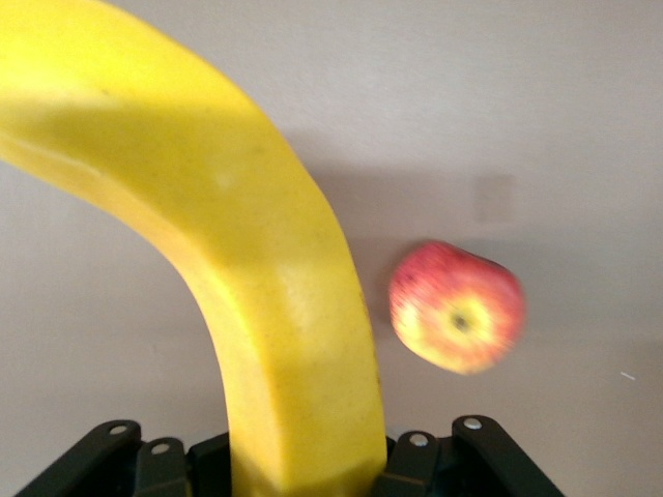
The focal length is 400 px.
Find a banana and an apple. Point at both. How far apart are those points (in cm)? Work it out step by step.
Banana: pixel (116, 114), depth ≈ 6.8 cm
Apple: pixel (457, 302), depth ≈ 20.9 cm
Difference in the image plane ≈ 11.3 cm
Depth difference = 20.9 - 6.8 = 14.1 cm
Total distance = √(difference in the image plane² + depth difference²) = √(11.3² + 14.1²) = 18.1 cm
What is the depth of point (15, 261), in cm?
27.0
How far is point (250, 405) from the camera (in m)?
0.09
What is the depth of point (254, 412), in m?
0.09
